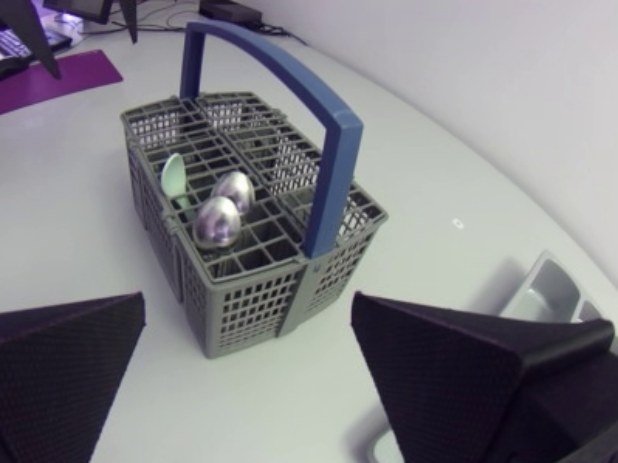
Between the point at <230, 17> and the point at <307, 112>, which is further from where the shot was taken? The more distant is the point at <230, 17>.
How far does the camera sit from the point at <233, 398>? Round it. Around 26 centimeters.
depth check: the point at <152, 253> beyond the point at <209, 282>? True or false? True.
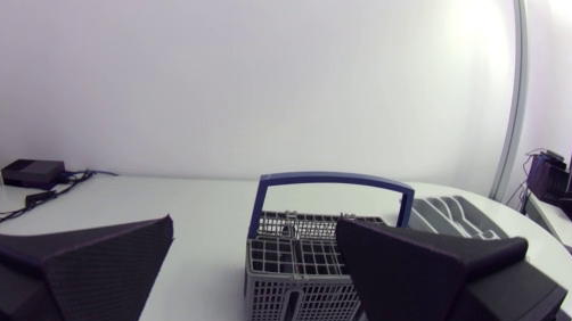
Between the point at <157, 25> and the basket near <316, 274>, which is further from where the shot was taken? The more distant is the point at <157, 25>.
How far does the camera sit from the point at <300, 194>? Round it. Around 75 centimeters.
depth check: the point at <130, 138> beyond the point at <266, 239>? True or false? True.
